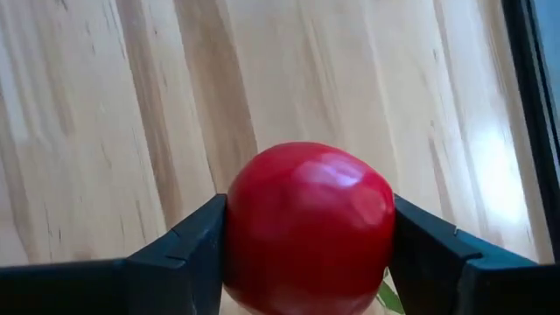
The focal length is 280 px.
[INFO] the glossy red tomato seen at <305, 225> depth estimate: 77 mm.
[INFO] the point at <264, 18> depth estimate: 257 mm.
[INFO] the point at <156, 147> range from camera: 230 mm.
